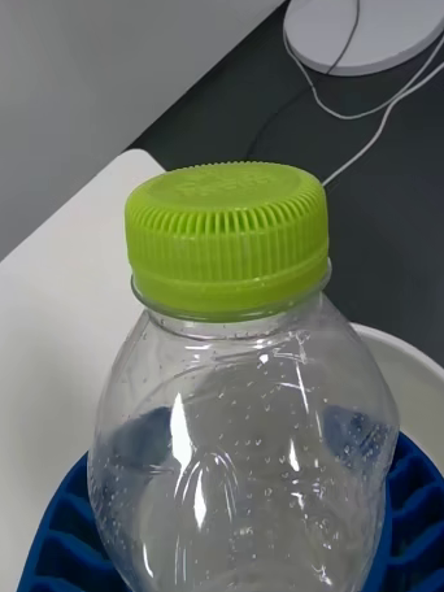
- Range to the point at column 70, row 344, in meters? Round it.
- I'd estimate 0.7 metres.
- What's the length of the vector from the point at column 443, row 40 to the point at column 214, row 72, in meters? Round it.
- About 0.8 metres.
- The point at column 16, row 37 and the point at column 214, row 72: which of them is farther from the lens?
- The point at column 214, row 72 lies farther out.
- Depth ordering question: the point at column 443, row 40 in front of the point at column 231, row 55 relative to the camera? Write 1 for yes and 0 for no.
- 1
- I'd like the distance from the camera to the point at column 260, row 95. Answer in meters. Round it.
- Maybe 1.7 metres.
- From the camera, how far is the point at column 297, row 47, in meters? Round it.
- It's 1.6 metres away.
